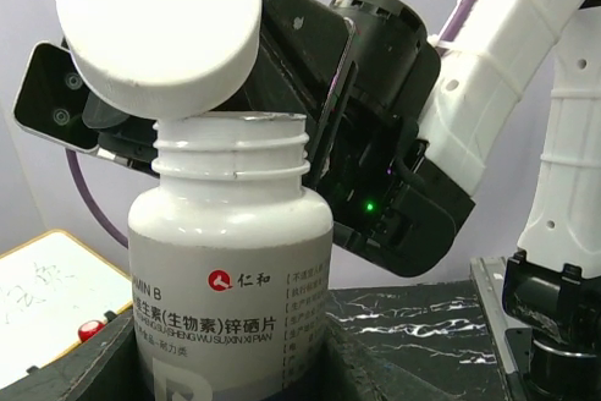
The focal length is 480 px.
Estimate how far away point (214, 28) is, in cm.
9.4
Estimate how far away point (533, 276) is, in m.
0.406
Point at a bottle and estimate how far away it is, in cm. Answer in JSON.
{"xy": [232, 240], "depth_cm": 9.9}
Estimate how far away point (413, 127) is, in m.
0.269
